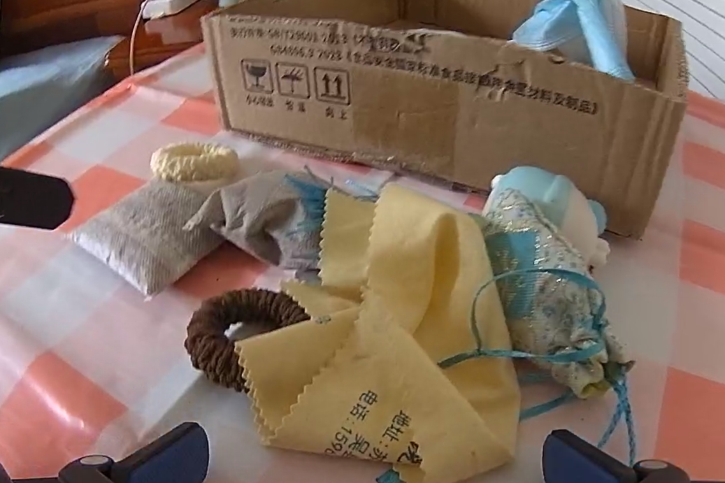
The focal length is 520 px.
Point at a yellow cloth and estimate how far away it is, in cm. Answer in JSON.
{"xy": [395, 361], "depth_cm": 15.5}
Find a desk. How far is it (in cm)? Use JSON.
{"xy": [45, 390], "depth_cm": 17.2}
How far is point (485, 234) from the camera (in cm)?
17.7
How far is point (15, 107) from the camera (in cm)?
56.7
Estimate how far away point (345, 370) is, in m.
0.166
